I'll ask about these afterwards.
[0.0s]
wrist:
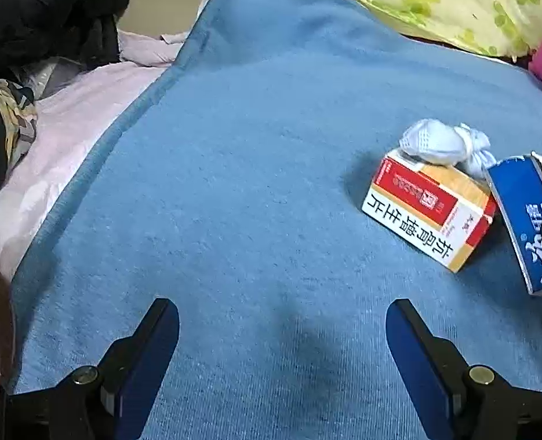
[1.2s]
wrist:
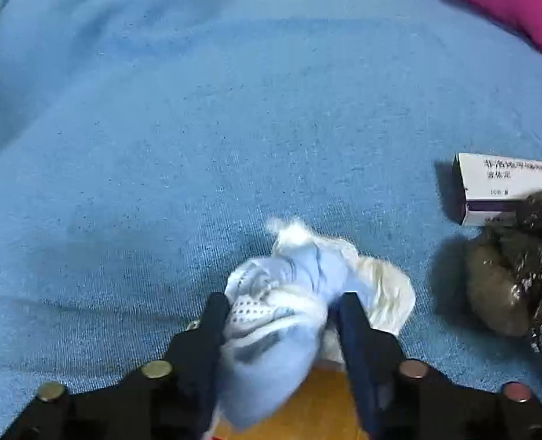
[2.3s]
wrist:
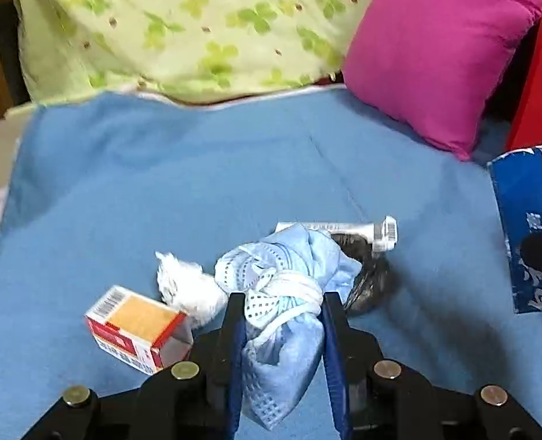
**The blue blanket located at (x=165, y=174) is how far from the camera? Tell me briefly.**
The depth is 51.3 centimeters.

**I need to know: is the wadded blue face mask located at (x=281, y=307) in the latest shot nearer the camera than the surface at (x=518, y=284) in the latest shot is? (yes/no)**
yes

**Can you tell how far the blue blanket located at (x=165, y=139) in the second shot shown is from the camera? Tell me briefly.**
Roughly 24.0 centimeters.

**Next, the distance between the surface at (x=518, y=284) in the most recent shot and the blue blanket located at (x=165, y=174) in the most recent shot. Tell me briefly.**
About 47.1 centimeters.

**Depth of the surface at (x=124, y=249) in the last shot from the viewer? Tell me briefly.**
About 39.5 centimeters.

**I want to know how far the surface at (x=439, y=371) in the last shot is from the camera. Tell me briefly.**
The depth is 25.0 centimeters.

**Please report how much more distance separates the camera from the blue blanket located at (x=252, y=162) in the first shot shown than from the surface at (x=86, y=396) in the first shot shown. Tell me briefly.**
Approximately 21.5 centimeters.

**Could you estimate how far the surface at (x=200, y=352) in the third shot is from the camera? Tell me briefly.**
The surface at (x=200, y=352) in the third shot sits about 8.9 centimeters away.

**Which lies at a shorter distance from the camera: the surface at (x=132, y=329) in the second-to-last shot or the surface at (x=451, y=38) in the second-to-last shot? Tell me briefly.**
It looks like the surface at (x=132, y=329) in the second-to-last shot is nearer.

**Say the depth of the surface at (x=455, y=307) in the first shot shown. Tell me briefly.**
It's about 19.3 centimeters away.

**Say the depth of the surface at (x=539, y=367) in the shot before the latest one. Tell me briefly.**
Depth: 13.6 centimeters.

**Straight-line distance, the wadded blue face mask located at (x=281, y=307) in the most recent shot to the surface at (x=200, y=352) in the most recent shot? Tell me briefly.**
Around 3.3 centimeters, point to point.

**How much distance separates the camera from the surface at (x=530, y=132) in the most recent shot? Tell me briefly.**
The camera is 36.9 centimeters from the surface at (x=530, y=132) in the most recent shot.

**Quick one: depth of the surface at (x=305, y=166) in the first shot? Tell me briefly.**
Maybe 28.0 centimeters.

